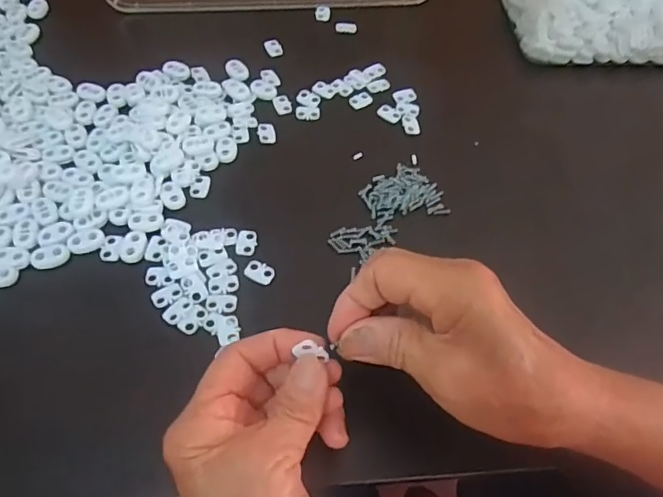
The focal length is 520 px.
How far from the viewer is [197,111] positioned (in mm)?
391

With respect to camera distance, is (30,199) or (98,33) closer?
(30,199)

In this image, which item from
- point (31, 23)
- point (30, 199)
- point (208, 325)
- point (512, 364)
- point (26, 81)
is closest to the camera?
point (512, 364)

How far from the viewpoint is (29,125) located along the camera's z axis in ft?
1.236

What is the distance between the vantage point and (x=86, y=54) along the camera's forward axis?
432 millimetres

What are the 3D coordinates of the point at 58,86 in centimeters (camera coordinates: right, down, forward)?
(-21.4, -12.7, 40.4)

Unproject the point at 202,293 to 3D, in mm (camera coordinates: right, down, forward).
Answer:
(-81, 28, 321)

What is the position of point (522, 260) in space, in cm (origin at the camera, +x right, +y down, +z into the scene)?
(13.8, 0.8, 37.1)

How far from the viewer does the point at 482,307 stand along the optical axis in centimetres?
21.0

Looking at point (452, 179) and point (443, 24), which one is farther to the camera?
point (443, 24)

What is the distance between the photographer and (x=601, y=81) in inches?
18.13

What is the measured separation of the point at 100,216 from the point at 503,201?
0.283 metres

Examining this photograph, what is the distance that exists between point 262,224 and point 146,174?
8.8 centimetres

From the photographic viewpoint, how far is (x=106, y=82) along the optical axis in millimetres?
411

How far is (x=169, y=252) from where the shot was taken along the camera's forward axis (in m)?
0.332

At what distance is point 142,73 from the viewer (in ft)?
1.352

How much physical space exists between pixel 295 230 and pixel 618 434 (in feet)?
0.720

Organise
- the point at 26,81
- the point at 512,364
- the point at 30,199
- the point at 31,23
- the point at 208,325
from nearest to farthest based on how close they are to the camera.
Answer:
the point at 512,364 → the point at 208,325 → the point at 30,199 → the point at 26,81 → the point at 31,23

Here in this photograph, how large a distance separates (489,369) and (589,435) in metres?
0.051

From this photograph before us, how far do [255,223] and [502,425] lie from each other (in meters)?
0.207

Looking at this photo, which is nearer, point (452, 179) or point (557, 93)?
point (452, 179)

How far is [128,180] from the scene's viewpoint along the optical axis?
352 mm

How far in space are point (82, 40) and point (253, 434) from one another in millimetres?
385
